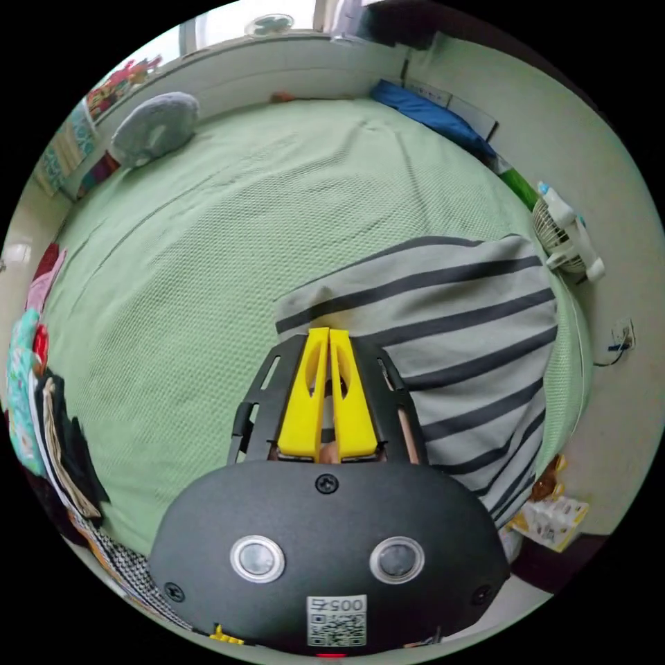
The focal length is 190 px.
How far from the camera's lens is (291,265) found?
20.2 cm

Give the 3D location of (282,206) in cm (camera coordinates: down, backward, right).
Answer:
(-18.0, -22.9, -7.3)

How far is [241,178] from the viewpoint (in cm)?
25.3

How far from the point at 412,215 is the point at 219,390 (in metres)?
0.329

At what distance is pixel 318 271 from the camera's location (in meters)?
0.199

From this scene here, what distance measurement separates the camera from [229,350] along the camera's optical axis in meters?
0.176

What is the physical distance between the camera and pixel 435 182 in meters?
0.273

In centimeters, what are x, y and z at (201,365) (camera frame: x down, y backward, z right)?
(3.0, -17.1, -13.8)

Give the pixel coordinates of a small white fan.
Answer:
[567, 235]

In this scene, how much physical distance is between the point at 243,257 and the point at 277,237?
4.8cm

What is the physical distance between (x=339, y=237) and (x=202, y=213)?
0.747ft

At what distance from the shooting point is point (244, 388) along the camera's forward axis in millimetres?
168

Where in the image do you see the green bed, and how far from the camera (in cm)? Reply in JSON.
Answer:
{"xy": [208, 277], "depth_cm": 19.8}

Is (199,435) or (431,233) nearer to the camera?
(199,435)

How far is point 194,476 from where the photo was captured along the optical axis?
144mm

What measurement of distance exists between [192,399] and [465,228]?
447 mm

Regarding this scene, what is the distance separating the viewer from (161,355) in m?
0.174

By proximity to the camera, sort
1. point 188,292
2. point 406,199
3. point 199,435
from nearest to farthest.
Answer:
point 199,435 → point 188,292 → point 406,199

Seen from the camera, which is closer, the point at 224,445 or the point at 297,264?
the point at 224,445
